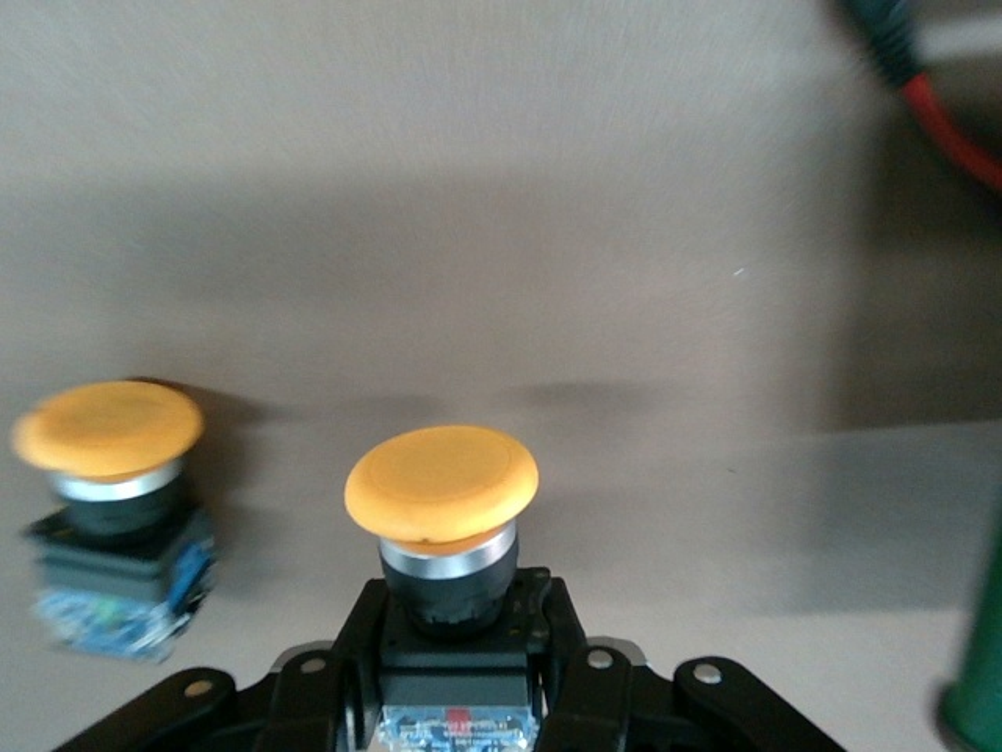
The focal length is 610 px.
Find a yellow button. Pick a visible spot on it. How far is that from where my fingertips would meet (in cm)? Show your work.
Where the fingertips would meet: pixel (467, 612), depth ~ 16.4 cm
Yellow button: pixel (443, 484), depth ~ 12.1 cm
Ahead = object depth - fingertip depth = 12.1 - 16.4 = -4.3 cm
Right of the fingertips ~ -0.2 cm
Down from the fingertips ~ -4.2 cm
Total distance = sqrt(ahead**2 + right**2 + down**2) = sqrt((-4.3)**2 + (-0.2)**2 + (-4.2)**2) = 6.0 cm
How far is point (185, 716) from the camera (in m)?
0.100
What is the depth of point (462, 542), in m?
0.117
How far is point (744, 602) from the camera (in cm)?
20.5
